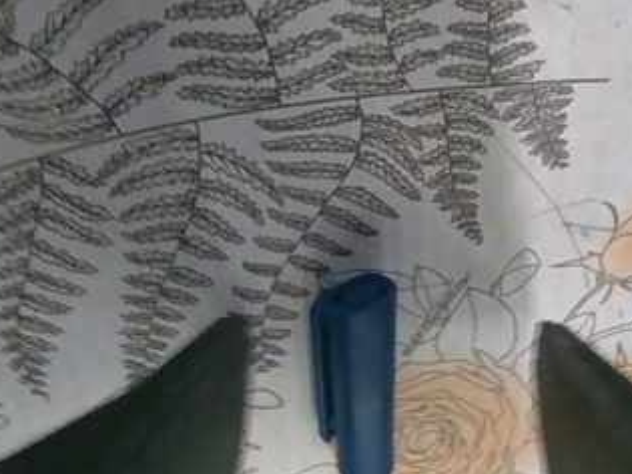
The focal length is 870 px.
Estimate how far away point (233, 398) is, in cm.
13.2
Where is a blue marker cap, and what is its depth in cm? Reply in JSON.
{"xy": [352, 312], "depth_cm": 14.0}
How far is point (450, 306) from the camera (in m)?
0.156
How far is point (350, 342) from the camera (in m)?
0.142
